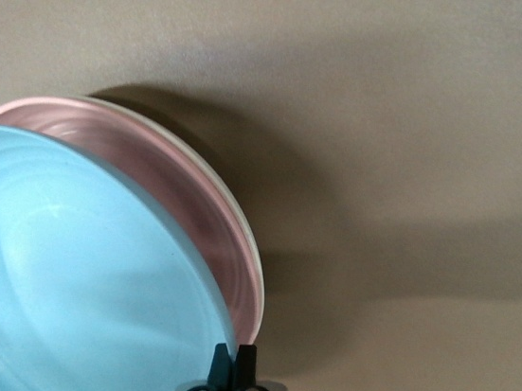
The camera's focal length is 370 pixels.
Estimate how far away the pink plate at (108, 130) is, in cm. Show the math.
Real span ~ 14.2 cm
Edge pixels: (41, 97), (263, 286)
Apparent span = sqrt((263 - 41)**2 + (286 - 97)**2) = 292 px
Distance from the camera = focal length * real span / apparent span = 370 * 14.2 / 292 = 18.0 cm
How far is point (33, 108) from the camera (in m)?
0.179
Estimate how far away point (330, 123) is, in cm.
16.7
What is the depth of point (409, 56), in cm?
14.6
